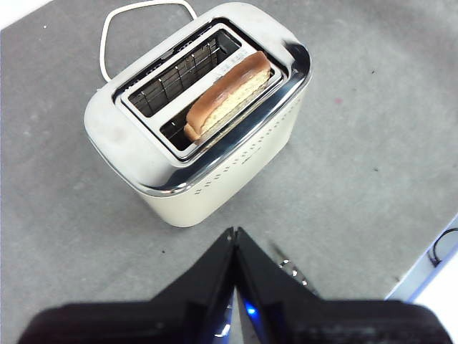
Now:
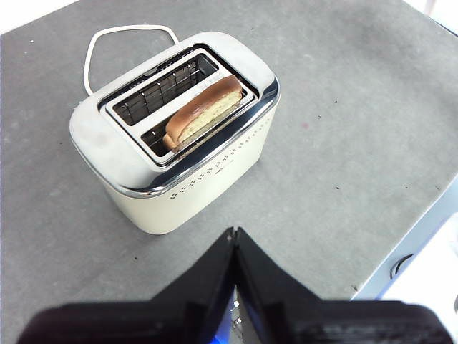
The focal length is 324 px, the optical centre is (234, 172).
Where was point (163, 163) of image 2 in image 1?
[185, 158]
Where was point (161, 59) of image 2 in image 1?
[178, 39]
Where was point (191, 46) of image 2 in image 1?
[210, 21]
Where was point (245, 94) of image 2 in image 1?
[272, 73]
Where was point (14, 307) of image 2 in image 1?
[46, 304]
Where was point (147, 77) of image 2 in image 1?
[163, 60]
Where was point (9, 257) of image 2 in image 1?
[38, 253]
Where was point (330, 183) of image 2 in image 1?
[367, 164]
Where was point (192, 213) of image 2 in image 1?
[219, 203]
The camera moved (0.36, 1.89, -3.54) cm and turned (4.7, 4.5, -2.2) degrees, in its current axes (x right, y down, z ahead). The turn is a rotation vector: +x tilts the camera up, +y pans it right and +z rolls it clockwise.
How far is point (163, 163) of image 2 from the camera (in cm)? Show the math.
Same point in image 1: (185, 158)
Lens distortion: small
With the camera's turn undone = (185, 158) rotated by (-4.7, -4.5, 2.2) degrees = (159, 182)
Shift in y = 182 - 163 = 19 px
Pixels from centre = 182 - 172 = 10 px
Depth = (focal length · move down - pixels from centre · move ahead) / shift = (324 · 1.89 - 10 · (-3.54)) / 19 = (612.36 - (-35.4)) / 19 = 647.76 / 19 = 34.1 cm
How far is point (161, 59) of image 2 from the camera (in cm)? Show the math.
Same point in image 1: (178, 39)
Lens distortion: small
With the camera's turn undone = (178, 39) rotated by (-4.7, -4.5, 2.2) degrees = (158, 65)
Shift in y = 65 - 59 = 6 px, too small to triangulate
Estimated depth ≈ 41.2 cm
